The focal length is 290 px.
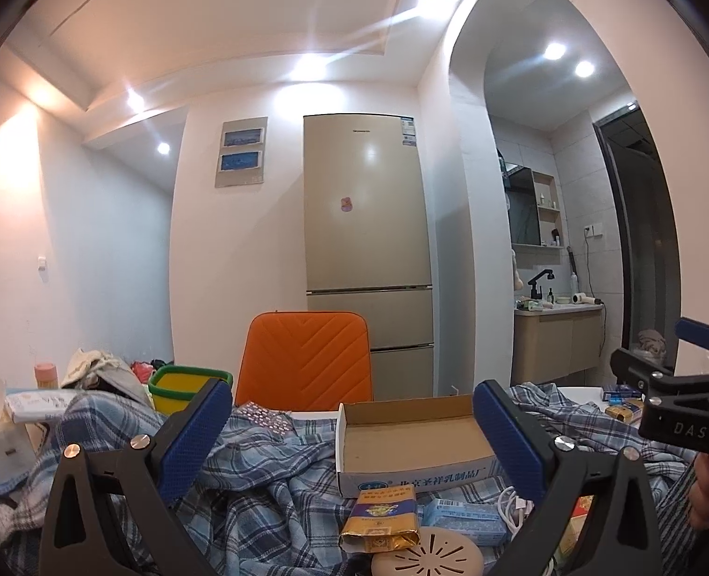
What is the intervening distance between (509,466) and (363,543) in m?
0.15

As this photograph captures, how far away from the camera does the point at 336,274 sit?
1.14 metres

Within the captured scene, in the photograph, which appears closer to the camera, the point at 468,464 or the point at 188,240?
the point at 468,464

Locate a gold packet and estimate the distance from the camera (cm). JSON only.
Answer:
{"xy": [382, 518], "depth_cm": 16.6}

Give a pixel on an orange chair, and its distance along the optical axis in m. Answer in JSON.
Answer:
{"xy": [307, 355], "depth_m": 0.721}

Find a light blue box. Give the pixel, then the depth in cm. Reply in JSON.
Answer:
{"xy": [464, 516], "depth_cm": 17.7}

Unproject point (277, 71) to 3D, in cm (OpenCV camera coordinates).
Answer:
(-51.7, -149.3, 151.3)

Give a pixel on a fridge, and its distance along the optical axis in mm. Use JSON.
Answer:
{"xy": [368, 247], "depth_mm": 1151}

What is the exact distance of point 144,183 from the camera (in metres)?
2.58

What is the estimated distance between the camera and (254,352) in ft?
2.44

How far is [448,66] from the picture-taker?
120.5 centimetres

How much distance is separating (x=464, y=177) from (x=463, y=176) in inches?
0.51

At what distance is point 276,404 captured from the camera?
70.2 cm

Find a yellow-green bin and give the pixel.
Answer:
(183, 387)

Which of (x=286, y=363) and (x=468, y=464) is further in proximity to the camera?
(x=286, y=363)

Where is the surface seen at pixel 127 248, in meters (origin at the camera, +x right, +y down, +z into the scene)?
(-2.468, -0.456, 2.397)

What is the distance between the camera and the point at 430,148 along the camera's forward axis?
1652 millimetres

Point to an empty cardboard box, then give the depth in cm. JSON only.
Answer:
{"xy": [412, 434], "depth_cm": 38.9}

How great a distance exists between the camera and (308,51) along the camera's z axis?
1360 millimetres

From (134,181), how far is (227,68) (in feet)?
6.43

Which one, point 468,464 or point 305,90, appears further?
point 305,90

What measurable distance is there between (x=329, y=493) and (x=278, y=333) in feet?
1.73

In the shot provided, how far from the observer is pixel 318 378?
70.0 centimetres
